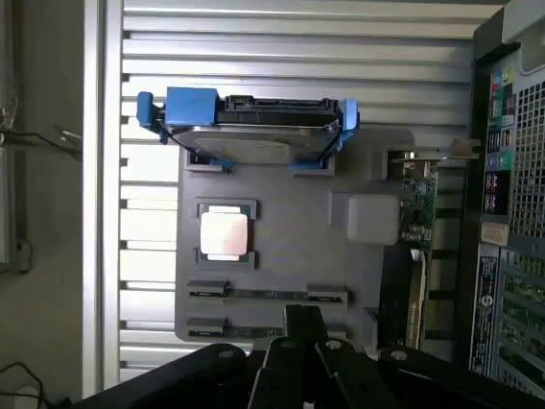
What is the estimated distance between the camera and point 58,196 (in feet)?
3.891

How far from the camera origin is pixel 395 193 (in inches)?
13.46

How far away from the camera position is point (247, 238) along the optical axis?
339 millimetres

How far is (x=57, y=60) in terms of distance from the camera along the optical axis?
3.805 feet

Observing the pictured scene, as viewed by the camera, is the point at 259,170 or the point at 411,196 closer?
the point at 411,196

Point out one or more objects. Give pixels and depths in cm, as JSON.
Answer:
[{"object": "cpu", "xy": [225, 235], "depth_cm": 33.9}, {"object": "grey holder tray", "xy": [290, 250], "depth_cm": 35.2}]

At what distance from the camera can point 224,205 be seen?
13.53 inches

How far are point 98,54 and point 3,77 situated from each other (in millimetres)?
956

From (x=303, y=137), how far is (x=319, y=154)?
6.8 cm

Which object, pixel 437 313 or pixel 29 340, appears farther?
pixel 29 340

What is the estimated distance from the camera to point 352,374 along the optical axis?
0.090m

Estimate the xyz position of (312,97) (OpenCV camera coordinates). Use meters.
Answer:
(0.037, -0.100, 0.356)

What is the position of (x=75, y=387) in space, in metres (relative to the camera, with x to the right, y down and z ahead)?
(-0.647, 0.600, 1.211)

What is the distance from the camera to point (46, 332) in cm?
120.5

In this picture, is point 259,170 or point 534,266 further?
point 259,170

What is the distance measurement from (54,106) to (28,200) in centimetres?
31.0

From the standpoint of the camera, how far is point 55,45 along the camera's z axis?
1.160m

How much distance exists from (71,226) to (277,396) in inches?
50.43
